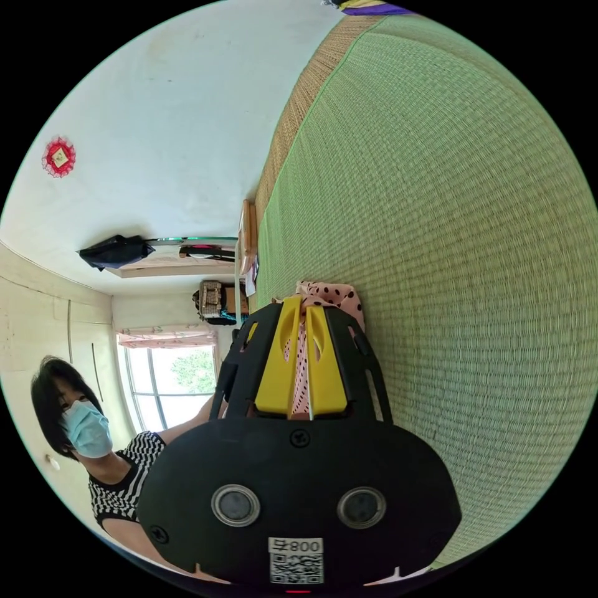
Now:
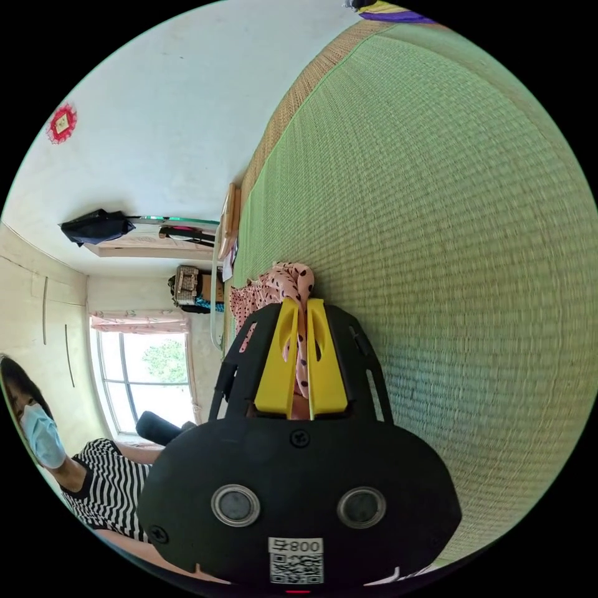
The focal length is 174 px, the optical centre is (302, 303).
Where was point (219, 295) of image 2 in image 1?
[244, 307]
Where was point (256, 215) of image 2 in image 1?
[274, 235]
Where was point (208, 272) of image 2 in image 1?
[232, 285]
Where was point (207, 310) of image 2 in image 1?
[233, 322]
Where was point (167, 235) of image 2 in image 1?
[188, 254]
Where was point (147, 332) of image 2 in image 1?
[175, 346]
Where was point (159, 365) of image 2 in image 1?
[187, 375]
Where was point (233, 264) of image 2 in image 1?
[255, 280]
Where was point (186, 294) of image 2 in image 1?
[211, 308]
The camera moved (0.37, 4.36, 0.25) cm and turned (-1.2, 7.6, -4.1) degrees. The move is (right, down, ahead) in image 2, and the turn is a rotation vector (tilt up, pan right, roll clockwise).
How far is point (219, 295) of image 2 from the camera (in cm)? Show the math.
In image 1: (244, 307)
Lens distortion: small
Without the rotation = (244, 307) rotated by (1.2, -7.6, 4.1) degrees = (217, 298)
Disparity in y = 298 − 295 = 3 px, too small to triangulate
Depth by eye ≈ 233.9 cm
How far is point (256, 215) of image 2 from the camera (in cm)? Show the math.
In image 1: (274, 235)
Lens distortion: too large to triangulate
Depth by eye ≈ 49.9 cm
